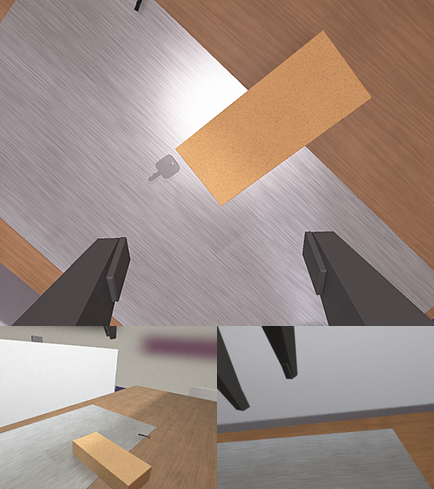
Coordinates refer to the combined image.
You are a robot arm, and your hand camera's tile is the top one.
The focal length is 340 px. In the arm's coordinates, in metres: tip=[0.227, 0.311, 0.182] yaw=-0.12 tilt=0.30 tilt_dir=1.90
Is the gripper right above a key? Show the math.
Key: at (165, 167)
Spot straight below the gripper: (245, 136)
Offset right in the image ≈ -0.101 m
Offset up in the image ≈ -0.045 m
Image right, in the arm's axes = (cos(yaw), sin(yaw)) = (cos(-0.12), sin(-0.12)) = (0.993, -0.120)
Image up, in the arm's axes = (-sin(yaw), cos(yaw)) = (0.120, 0.993)
Move = offset right × image right + offset up × image up = -0.101 × (0.993, -0.120) + (-0.045) × (0.120, 0.993) = (-0.106, -0.033) m
Target = tip + move = (0.227, 0.311) + (-0.106, -0.033) = (0.121, 0.278) m
Length of the move = √((-0.106)² + (-0.033)²) = 0.111 m
Lined up (within 0.02 m)? 0.111 ≥ 0.02, so no
